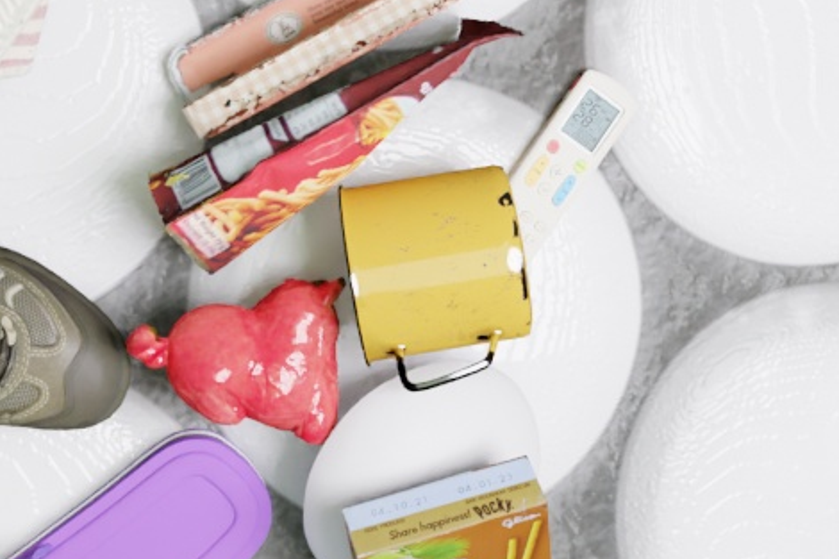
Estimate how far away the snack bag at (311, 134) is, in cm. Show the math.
Edge pixels: (172, 238), (496, 23)
True size ≈ 21.0 cm
Size in pixels = √((496 − 172)² + (238 − 23)²) = 389 px
Focal length ≈ 1640 px
Distance = focal length × true size / size in pixels = 1640 × 21.0 / 389 = 88.5 cm
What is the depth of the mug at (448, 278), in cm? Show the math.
Edge pixels: (424, 176), (448, 351)
True size ≈ 9.6 cm
Size in pixels = √((448 − 424)² + (351 − 176)²) = 177 px
Distance = focal length × true size / size in pixels = 1640 × 9.6 / 177 = 88.9 cm
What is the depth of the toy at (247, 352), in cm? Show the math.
Edge pixels: (127, 351), (337, 352)
True size ≈ 11.6 cm
Size in pixels = √((337 − 127)² + (352 − 351)²) = 210 px
Distance = focal length × true size / size in pixels = 1640 × 11.6 / 210 = 90.6 cm
